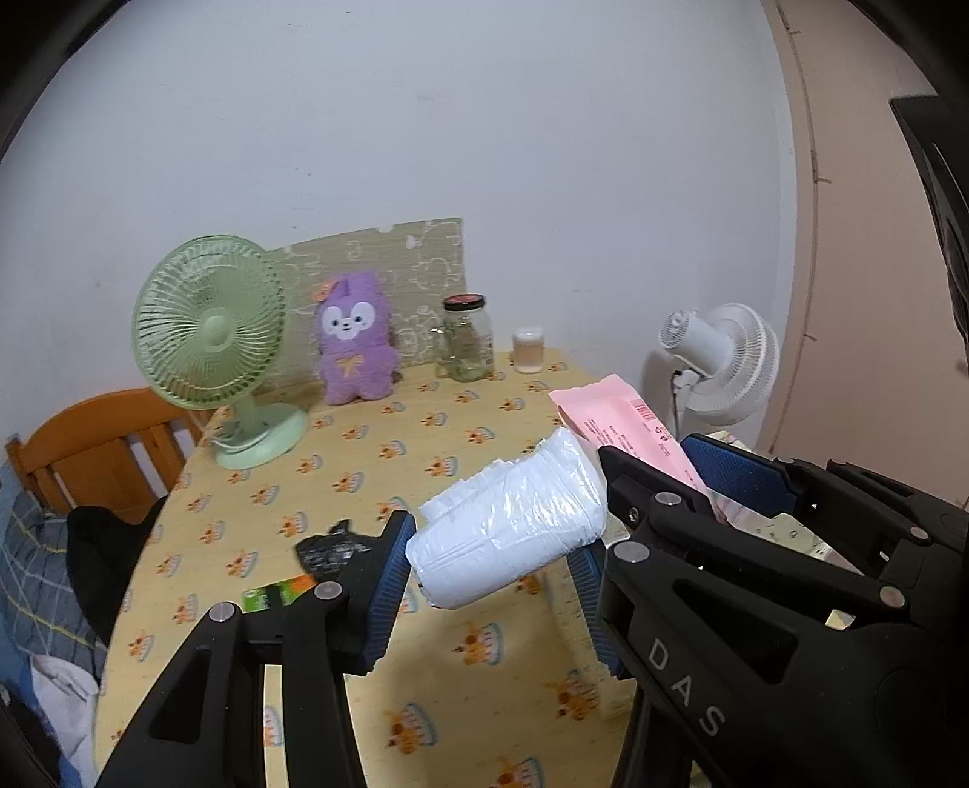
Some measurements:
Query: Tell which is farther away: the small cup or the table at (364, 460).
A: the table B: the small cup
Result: B: the small cup
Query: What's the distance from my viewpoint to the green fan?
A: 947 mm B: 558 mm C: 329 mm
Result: C: 329 mm
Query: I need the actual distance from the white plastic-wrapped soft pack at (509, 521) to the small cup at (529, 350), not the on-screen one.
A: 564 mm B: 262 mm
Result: A: 564 mm
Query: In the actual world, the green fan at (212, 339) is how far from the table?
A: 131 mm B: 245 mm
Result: B: 245 mm
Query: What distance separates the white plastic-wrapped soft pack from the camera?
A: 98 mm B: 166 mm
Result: A: 98 mm
